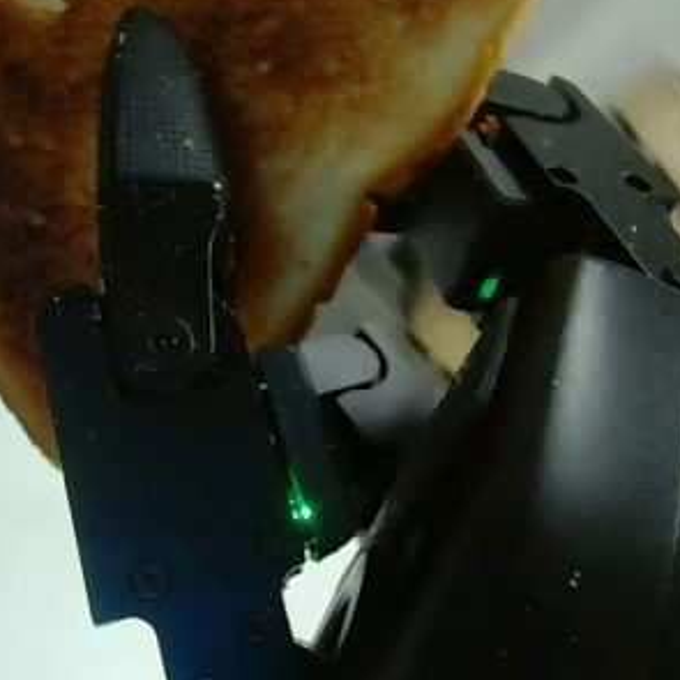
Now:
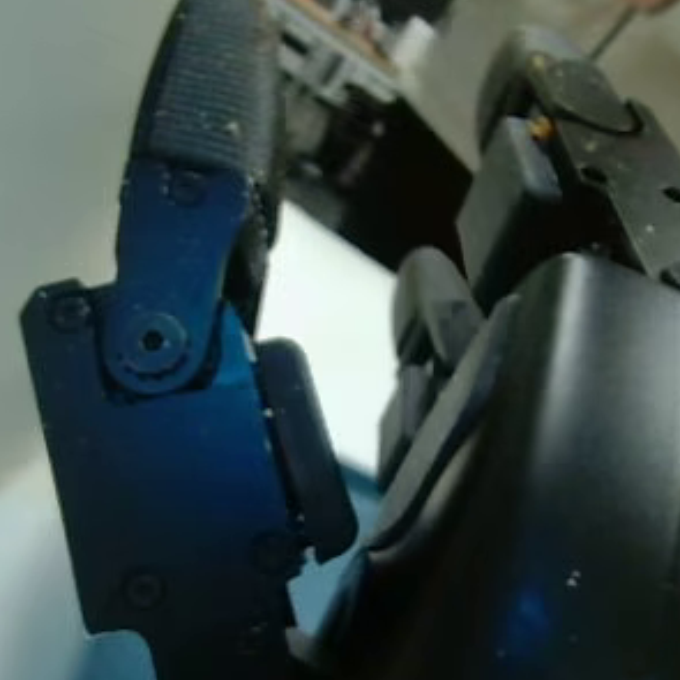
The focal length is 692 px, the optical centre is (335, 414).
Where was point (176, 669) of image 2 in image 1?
on the gripper
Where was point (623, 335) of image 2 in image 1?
on the gripper
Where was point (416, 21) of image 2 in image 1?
out of view
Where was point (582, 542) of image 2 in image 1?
on the gripper
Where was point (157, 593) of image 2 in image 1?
on the gripper
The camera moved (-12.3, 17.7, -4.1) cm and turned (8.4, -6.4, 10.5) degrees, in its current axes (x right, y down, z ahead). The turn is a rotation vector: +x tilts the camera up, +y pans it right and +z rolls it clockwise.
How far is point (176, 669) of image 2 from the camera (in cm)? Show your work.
In image 1: it moves with the camera, so can't triangulate
Depth by eye ~ 7.2 cm
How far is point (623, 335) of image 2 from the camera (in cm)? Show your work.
In image 1: it moves with the camera, so can't triangulate
Depth by eye ~ 7.0 cm
